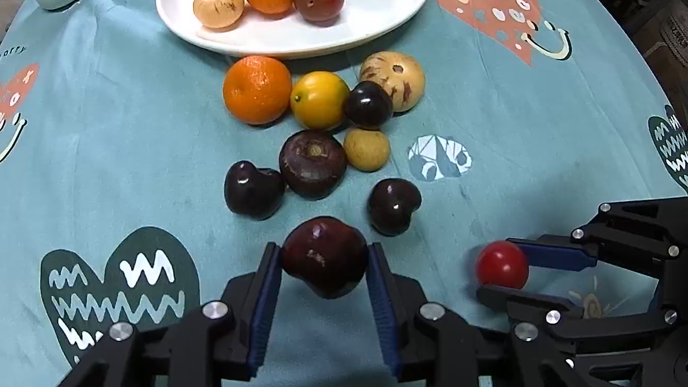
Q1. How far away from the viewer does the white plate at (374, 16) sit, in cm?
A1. Around 24.6 cm

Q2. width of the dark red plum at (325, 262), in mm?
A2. Around 31 mm

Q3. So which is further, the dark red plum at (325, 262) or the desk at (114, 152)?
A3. The desk

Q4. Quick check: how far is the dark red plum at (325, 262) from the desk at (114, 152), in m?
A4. Around 0.189 m

